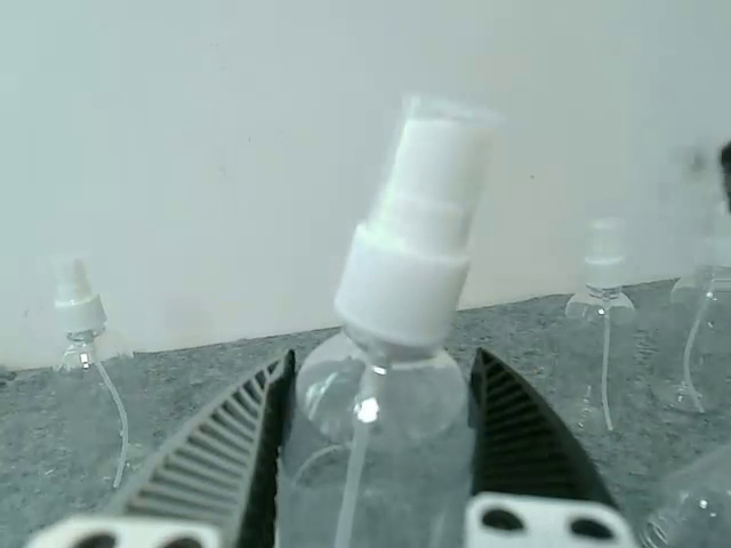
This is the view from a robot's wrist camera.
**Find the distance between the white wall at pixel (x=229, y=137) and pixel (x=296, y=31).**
Around 8.8 centimeters, point to point.

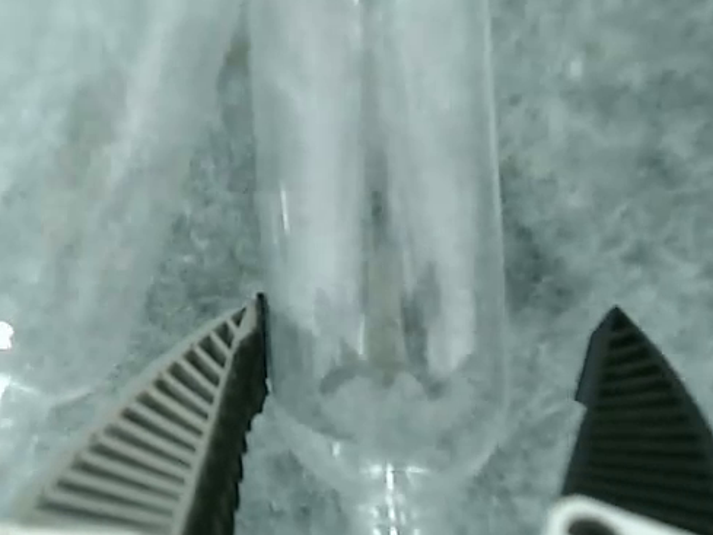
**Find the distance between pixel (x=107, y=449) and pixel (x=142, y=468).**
Around 0.6 centimeters, point to point.

